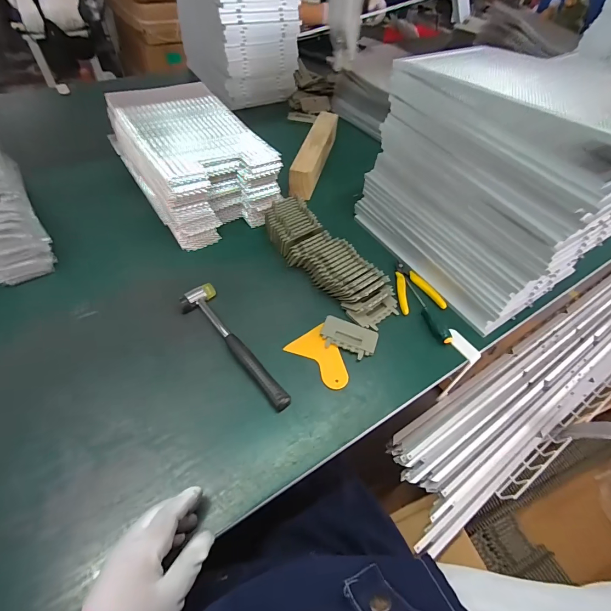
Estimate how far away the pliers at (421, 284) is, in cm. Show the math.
Edge pixels: (404, 263), (404, 314)
True size across the line of sight ≈ 9.0 cm
Apparent size = 314 - 263 = 51 px
Focal length ≈ 340 px
Distance from the camera = focal length * true size / apparent size = 340 * 9.0 / 51 = 60.0 cm
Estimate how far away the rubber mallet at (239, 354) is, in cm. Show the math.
Edge pixels: (191, 290), (277, 411)
True size across the line of sight ≈ 21.9 cm
Apparent size = sqrt((277 - 191)^2 + (411 - 290)^2) = 148 px
Distance from the camera = focal length * true size / apparent size = 340 * 21.9 / 148 = 50.3 cm
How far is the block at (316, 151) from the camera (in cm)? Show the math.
Edge pixels: (331, 112), (295, 197)
True size across the line of sight ≈ 21.3 cm
Apparent size = sqrt((331 - 295)^2 + (197 - 112)^2) = 92 px
Distance from the camera = focal length * true size / apparent size = 340 * 21.3 / 92 = 78.7 cm
